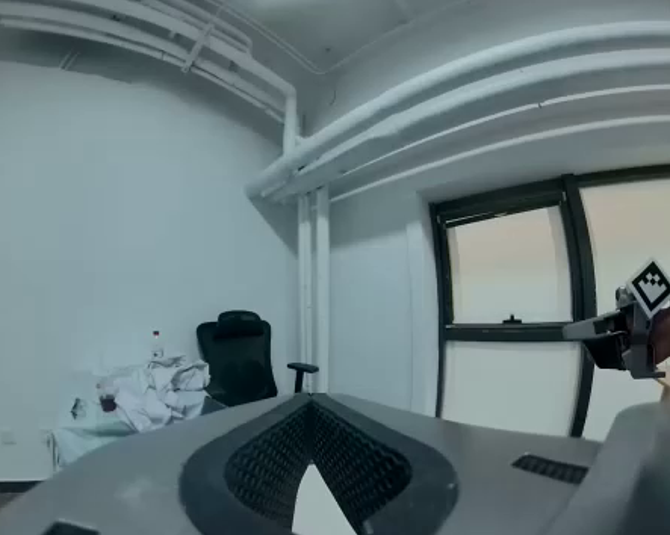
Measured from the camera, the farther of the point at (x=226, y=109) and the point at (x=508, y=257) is the point at (x=226, y=109).
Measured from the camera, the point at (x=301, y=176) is 5.1 ft away.
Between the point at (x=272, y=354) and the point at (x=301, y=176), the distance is 4.5 ft.
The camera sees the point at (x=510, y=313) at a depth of 4.2 ft.
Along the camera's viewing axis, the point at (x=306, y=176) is 5.1 ft out.
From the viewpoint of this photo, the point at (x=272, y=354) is 5.6 ft away.
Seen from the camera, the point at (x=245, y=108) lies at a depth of 5.7 ft.
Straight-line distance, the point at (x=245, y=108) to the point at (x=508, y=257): 7.7 ft.
